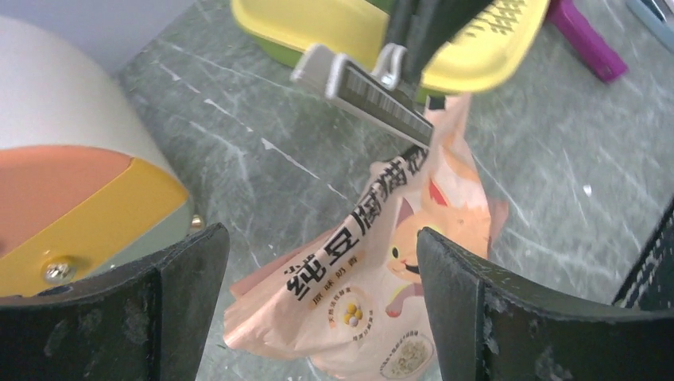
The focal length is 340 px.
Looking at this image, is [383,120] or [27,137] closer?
[383,120]

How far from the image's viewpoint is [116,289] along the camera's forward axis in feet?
0.26

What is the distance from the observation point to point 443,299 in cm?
11.3

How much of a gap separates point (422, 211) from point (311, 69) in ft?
0.56

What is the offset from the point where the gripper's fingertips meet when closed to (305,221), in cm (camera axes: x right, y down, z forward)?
(-3.1, 1.8, 26.5)

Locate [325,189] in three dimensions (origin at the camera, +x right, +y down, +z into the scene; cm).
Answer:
(-1.3, -0.4, 42.5)

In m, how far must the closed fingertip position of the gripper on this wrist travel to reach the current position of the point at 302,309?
0.11

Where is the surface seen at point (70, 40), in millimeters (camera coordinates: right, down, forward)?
(-362, -207, 462)

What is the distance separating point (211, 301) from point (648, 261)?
0.44m

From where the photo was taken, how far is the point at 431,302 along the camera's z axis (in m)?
0.13

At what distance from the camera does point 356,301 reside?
25.7 cm

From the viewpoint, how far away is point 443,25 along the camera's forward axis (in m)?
0.18

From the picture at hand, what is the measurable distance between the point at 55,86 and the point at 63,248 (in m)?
0.13

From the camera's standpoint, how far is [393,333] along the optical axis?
270 millimetres

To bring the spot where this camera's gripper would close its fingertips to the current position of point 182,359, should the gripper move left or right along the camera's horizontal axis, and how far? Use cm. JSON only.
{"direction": "left", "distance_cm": 4.2}

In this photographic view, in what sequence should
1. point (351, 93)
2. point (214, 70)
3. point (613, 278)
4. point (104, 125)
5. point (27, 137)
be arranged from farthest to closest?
1. point (214, 70)
2. point (613, 278)
3. point (104, 125)
4. point (27, 137)
5. point (351, 93)

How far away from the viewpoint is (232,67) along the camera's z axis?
50.7 centimetres

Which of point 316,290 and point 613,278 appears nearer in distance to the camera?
point 316,290

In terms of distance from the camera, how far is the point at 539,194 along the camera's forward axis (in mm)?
391

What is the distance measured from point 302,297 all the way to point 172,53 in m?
0.48

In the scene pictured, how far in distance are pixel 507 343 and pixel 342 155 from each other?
0.38 metres

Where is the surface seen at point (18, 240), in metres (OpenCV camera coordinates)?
(-0.230, 0.035, 0.246)

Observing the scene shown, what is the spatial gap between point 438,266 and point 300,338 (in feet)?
0.50

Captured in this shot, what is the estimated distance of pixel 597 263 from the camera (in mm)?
360

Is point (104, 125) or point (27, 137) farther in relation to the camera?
point (104, 125)

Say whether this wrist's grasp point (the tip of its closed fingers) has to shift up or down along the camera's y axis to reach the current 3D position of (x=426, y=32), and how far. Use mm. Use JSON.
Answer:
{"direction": "up", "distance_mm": 101}

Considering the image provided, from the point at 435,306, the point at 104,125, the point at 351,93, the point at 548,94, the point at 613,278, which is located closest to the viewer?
the point at 435,306
